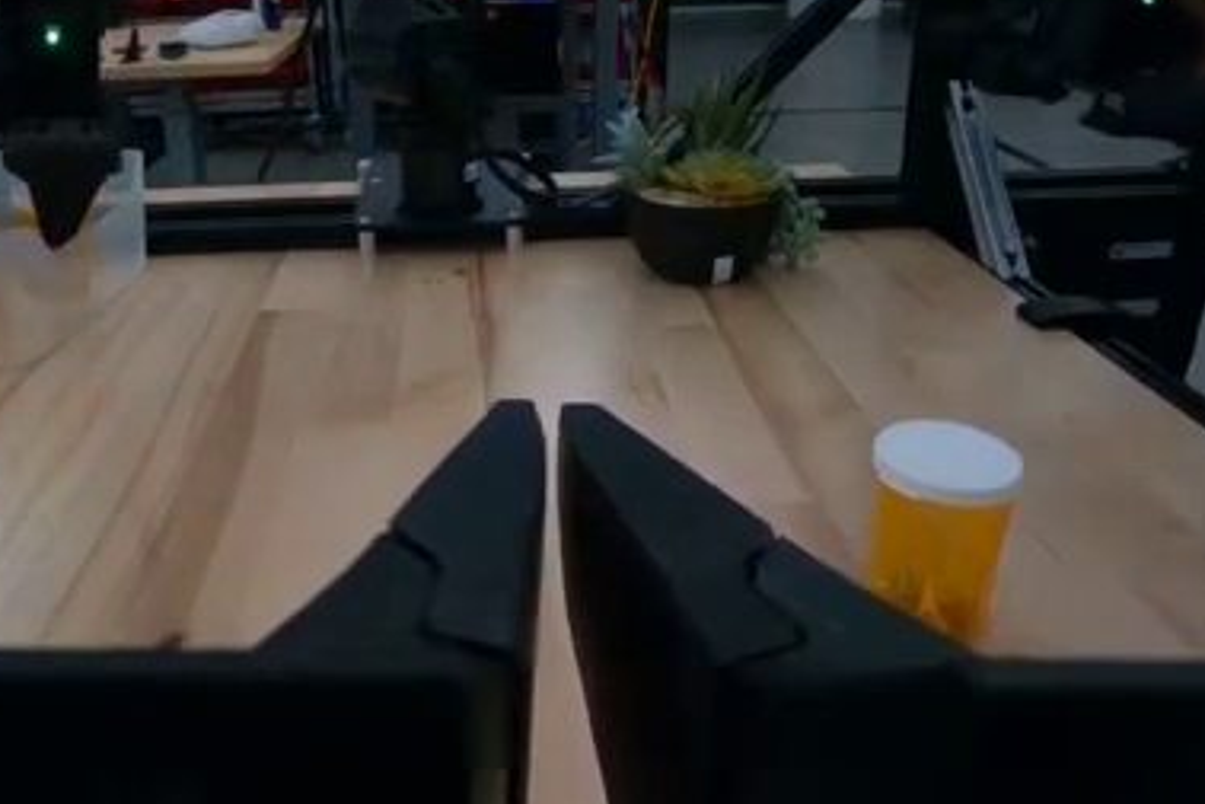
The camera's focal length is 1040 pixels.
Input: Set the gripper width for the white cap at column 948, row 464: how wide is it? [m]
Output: It's about 0.046 meters across.
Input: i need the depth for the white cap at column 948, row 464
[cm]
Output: That's 33.7 centimeters.
